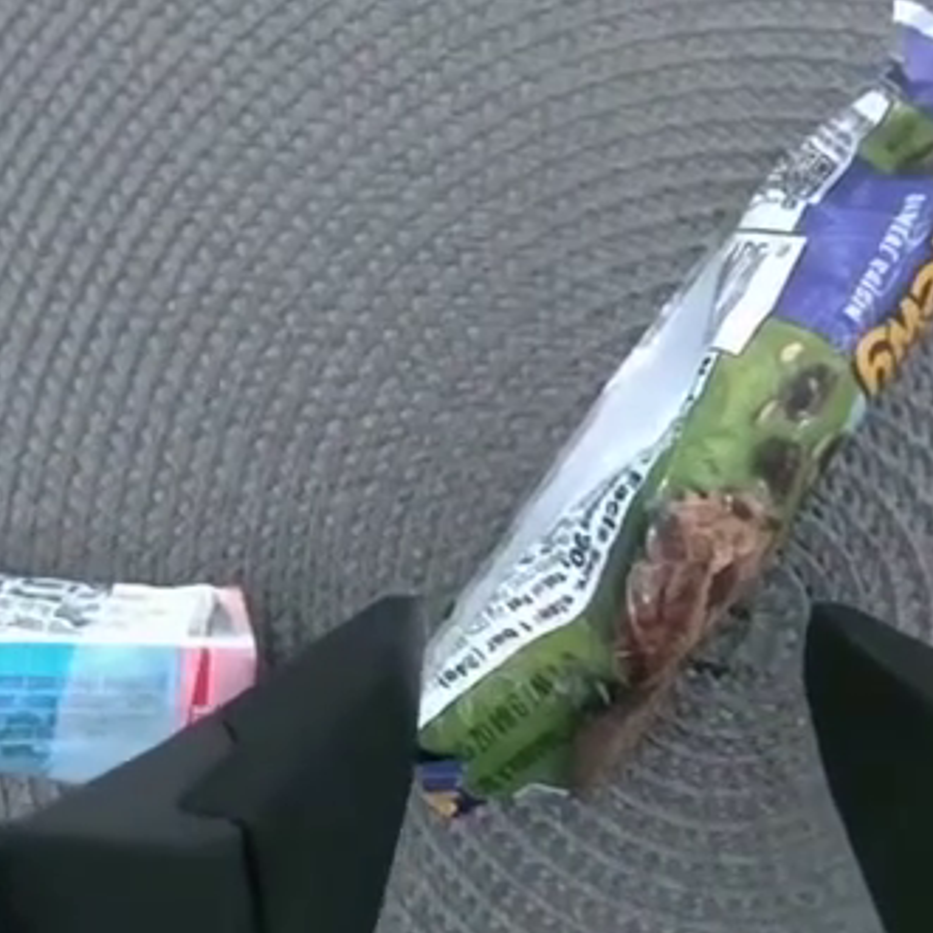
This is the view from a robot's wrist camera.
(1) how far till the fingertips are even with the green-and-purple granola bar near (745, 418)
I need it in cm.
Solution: 2.0 cm
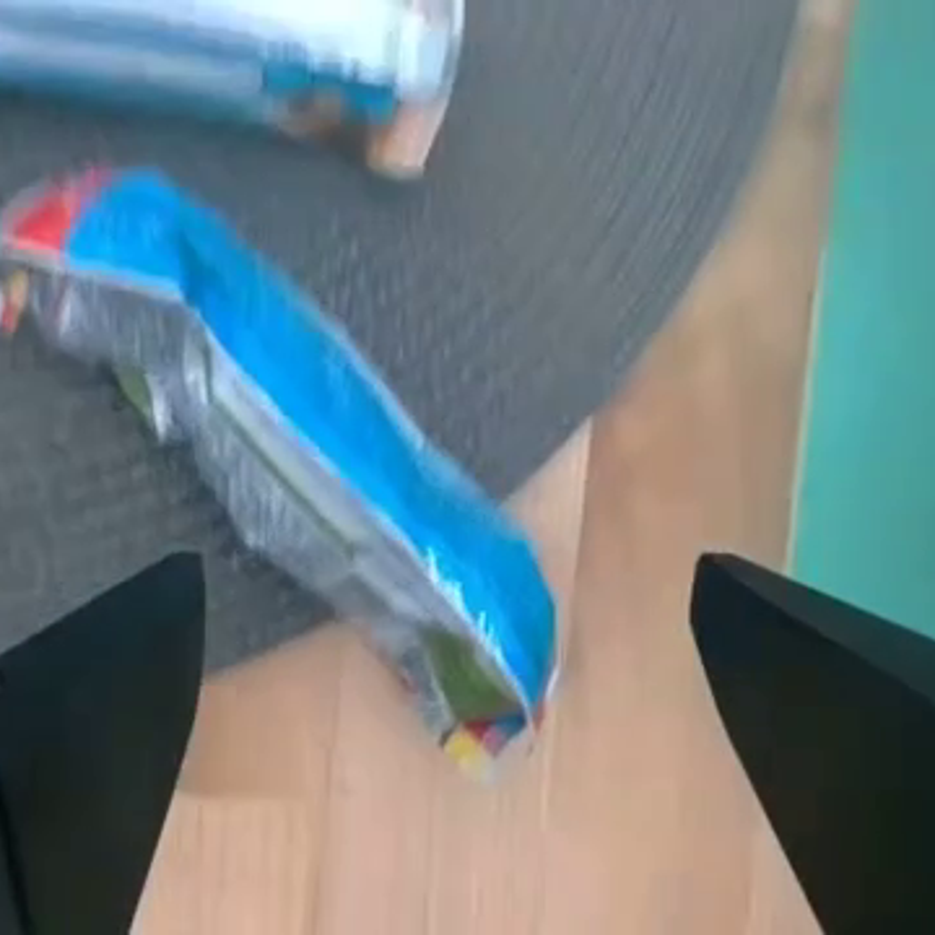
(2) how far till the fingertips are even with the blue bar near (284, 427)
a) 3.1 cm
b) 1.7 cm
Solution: a
